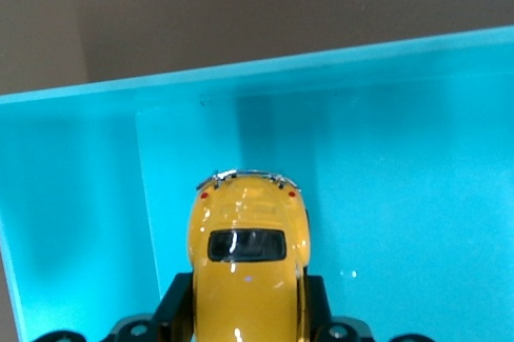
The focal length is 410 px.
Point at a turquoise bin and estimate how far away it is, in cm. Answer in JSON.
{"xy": [448, 158], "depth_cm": 21.2}
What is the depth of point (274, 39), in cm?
24.1
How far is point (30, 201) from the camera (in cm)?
22.4
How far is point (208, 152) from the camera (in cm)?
27.2
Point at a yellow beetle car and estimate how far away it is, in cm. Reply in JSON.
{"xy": [249, 243], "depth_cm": 14.4}
